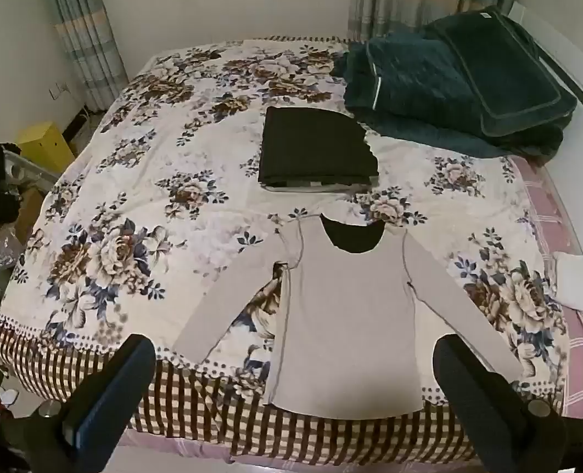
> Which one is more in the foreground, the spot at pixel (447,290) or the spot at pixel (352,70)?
spot at pixel (447,290)
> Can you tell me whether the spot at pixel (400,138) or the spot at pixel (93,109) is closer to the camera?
spot at pixel (400,138)
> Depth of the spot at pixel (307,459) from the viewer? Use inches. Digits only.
23.8
